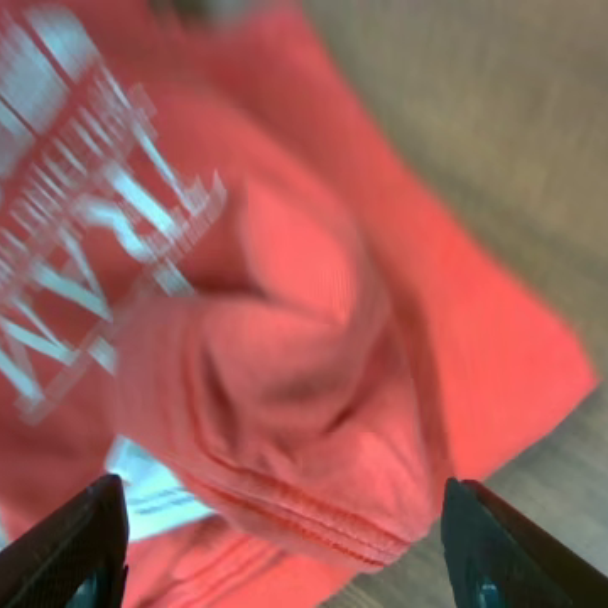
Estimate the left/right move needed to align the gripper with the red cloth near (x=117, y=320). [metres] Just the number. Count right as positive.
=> -0.055
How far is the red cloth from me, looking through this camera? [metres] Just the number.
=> 0.166
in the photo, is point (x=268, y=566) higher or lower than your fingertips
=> lower
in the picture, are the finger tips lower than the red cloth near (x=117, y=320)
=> yes
